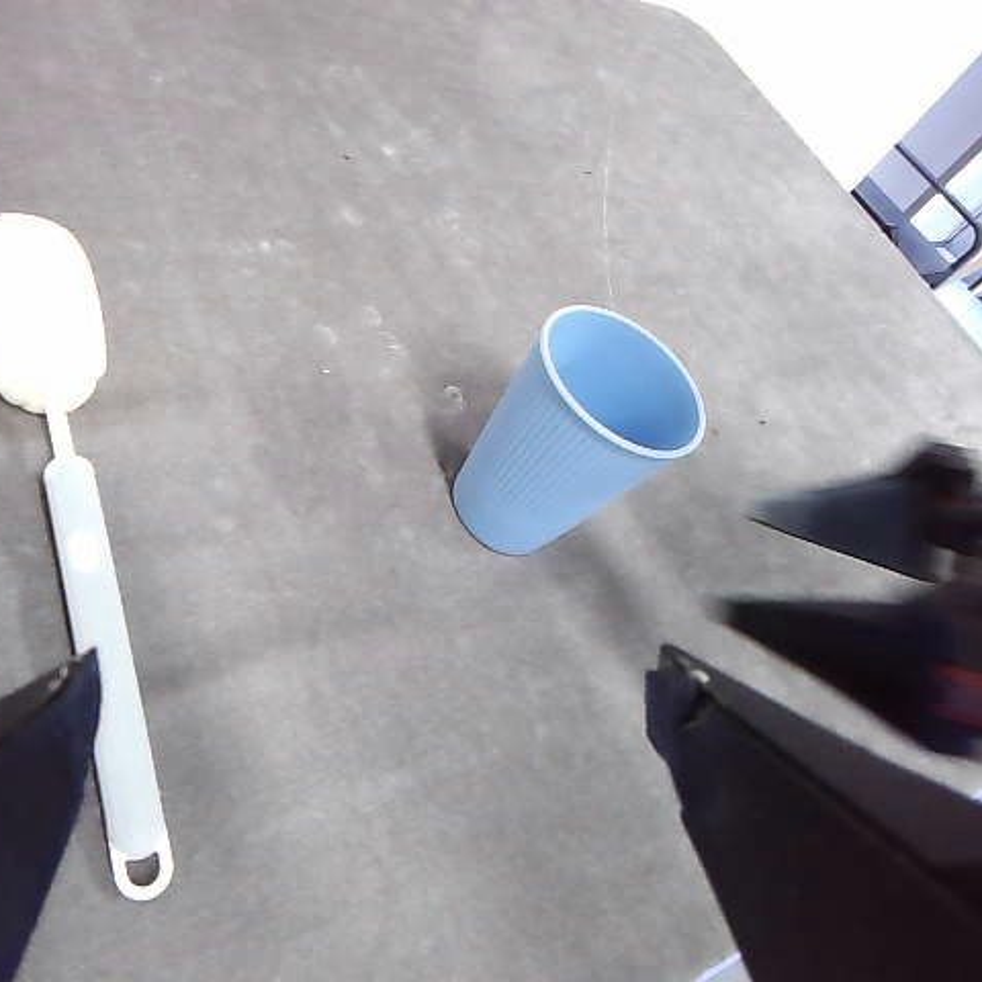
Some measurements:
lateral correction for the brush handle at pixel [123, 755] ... Left 0.088 m
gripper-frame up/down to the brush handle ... Down 0.127 m
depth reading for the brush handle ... 0.323 m
